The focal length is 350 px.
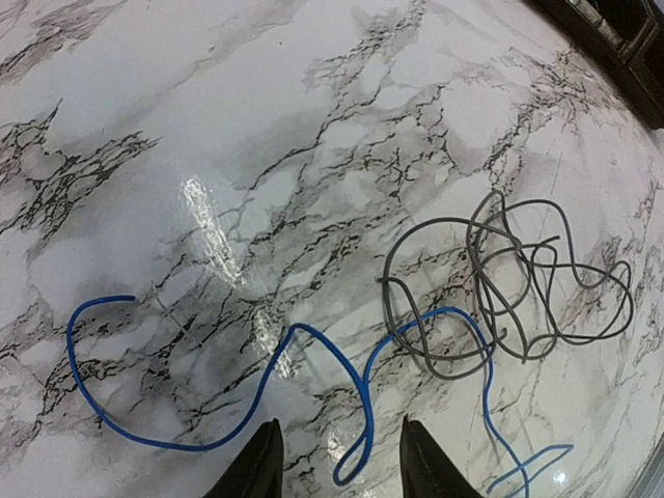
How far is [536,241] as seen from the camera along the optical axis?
0.177 m

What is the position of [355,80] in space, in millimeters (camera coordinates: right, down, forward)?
(8, -87, 158)

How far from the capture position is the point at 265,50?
0.147m

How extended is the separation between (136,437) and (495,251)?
0.182 m

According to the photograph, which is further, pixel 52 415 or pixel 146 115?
pixel 146 115

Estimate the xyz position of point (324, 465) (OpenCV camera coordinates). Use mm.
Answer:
(-6, 85, 126)

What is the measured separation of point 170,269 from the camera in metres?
0.122

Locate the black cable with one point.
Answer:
[430,371]

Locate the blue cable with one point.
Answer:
(297, 327)

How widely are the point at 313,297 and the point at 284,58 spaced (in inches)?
4.46

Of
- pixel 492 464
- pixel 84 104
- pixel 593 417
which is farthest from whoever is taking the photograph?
pixel 593 417

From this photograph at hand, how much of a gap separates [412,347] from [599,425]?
0.172 m

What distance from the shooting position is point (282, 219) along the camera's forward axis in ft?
0.451

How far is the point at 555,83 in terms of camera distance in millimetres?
215

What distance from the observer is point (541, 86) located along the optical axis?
0.207 meters

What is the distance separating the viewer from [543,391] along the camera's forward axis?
0.164 meters

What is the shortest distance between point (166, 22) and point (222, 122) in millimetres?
72

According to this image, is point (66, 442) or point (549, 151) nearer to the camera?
point (66, 442)

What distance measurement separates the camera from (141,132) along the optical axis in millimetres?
125
